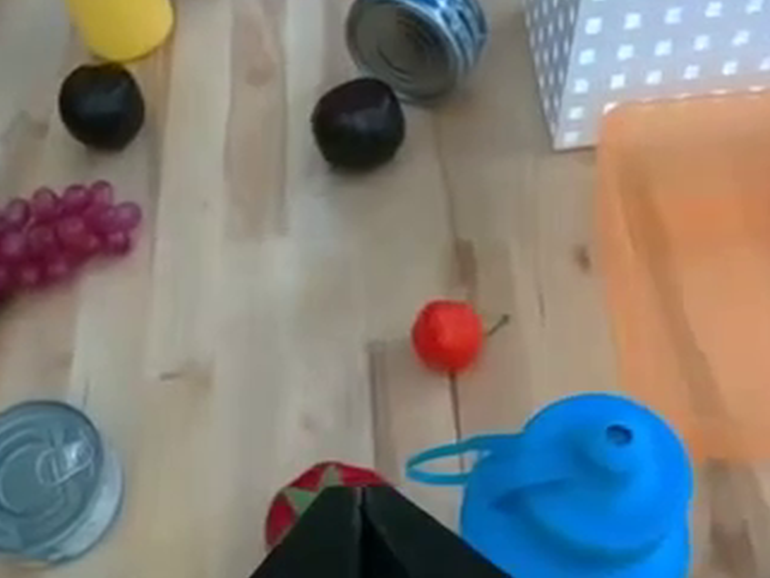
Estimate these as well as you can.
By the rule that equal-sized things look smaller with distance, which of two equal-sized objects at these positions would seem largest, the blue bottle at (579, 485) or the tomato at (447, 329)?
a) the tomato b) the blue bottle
b
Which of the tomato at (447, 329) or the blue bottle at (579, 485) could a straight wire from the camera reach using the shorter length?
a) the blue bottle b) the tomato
a
